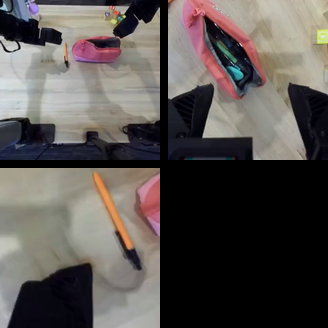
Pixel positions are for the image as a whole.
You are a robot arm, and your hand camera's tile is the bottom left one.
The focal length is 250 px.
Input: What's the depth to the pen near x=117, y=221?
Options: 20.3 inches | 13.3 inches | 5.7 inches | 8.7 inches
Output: 13.3 inches
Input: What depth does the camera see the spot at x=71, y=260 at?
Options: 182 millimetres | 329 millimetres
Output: 329 millimetres
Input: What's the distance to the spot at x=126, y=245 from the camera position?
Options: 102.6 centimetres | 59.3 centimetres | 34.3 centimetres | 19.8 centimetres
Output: 34.3 centimetres
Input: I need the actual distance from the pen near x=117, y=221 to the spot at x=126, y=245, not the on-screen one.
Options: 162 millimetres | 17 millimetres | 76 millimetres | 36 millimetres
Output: 36 millimetres
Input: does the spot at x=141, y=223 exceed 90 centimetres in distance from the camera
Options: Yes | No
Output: No
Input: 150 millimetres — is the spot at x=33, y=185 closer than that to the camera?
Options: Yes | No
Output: No
